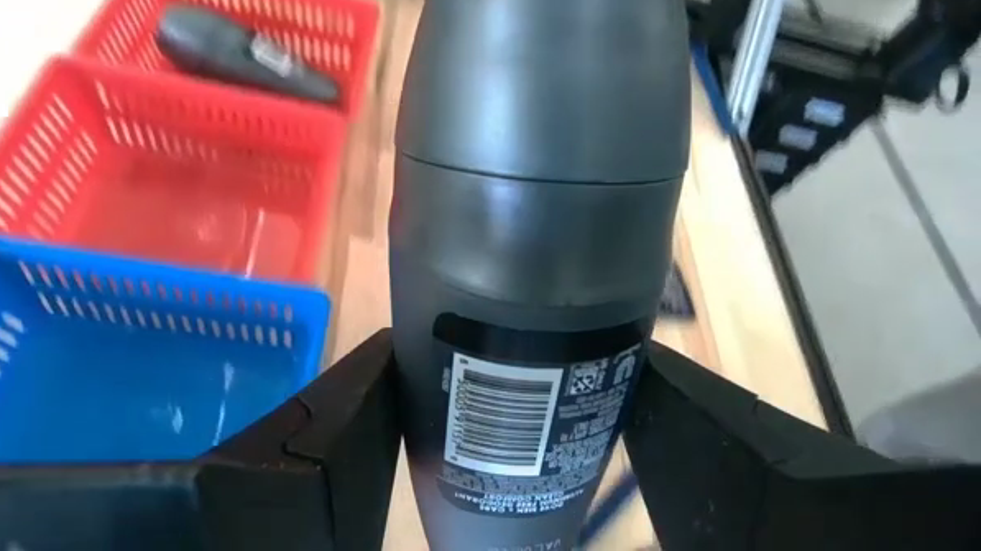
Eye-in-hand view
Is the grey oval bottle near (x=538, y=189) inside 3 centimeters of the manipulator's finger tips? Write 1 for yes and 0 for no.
0
